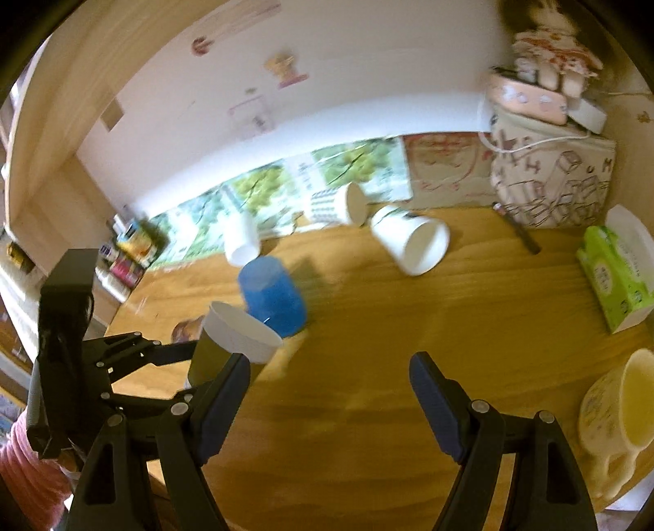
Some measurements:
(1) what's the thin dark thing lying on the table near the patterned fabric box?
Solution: looks like a pen or marker
(2) Depth reading at the point at x=518, y=264, in cm? Answer in JSON.
Solution: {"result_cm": 26.5}
(3) Taking the point at x=209, y=389 as the closer one, how much farther is the point at x=449, y=344, in cm? Answer in JSON.
Solution: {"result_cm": 16.0}
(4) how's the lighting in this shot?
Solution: it's bright overall, with the wall at the back looking washed out and a soft sheen on the wood.
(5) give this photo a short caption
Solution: robot grippers over a cluttered wooden desk
(6) Find the depth of the point at x=502, y=314. Give it in cm. Answer in JSON.
Solution: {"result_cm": 23.8}
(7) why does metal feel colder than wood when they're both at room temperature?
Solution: metal conducts heat away from your skin faster than wood does.
(8) Given the point at x=197, y=454 and the blue cup near x=272, y=296, return the one farther from the camera. Answer in JSON.
Solution: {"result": "blue cup near x=272, y=296"}
